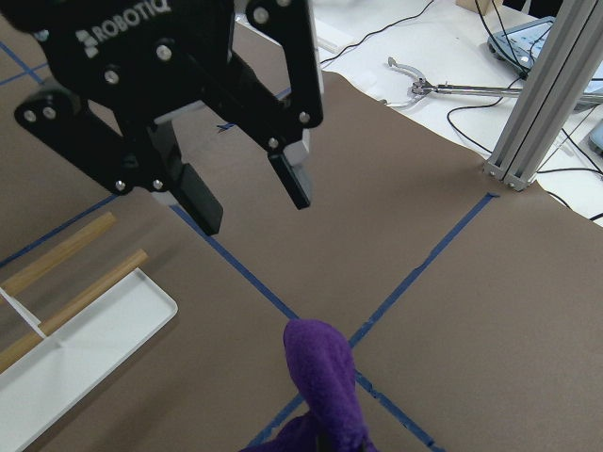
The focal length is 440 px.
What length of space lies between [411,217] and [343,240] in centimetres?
10.7

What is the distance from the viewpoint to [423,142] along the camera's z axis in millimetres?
719

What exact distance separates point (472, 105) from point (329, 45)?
0.38 metres

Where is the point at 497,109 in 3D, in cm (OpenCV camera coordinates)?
(41.8, -24.6, 93.2)

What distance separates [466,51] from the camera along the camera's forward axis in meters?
1.07

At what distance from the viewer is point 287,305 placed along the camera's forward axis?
0.54 metres

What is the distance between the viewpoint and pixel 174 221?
2.044ft

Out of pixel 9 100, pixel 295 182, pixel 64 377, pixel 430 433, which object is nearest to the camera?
pixel 295 182

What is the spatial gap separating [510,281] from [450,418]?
0.655ft

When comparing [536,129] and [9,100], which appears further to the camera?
[9,100]

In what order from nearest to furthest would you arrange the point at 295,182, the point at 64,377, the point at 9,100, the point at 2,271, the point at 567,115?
the point at 295,182 → the point at 64,377 → the point at 567,115 → the point at 2,271 → the point at 9,100

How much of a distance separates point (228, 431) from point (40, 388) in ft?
0.71

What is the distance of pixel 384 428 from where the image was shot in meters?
0.45

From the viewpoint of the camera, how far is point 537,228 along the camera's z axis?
0.61 m

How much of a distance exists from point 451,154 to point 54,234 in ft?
2.00

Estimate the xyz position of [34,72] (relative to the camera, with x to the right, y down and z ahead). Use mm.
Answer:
(-524, -298, 847)

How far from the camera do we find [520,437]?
1.473 ft

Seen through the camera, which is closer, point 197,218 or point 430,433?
point 197,218

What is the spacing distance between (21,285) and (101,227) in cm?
9.0

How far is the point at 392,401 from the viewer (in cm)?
47.2

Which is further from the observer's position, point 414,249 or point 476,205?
point 476,205

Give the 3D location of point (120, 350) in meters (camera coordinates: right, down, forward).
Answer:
(-0.213, 0.147, 0.507)

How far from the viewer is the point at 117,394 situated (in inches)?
18.81
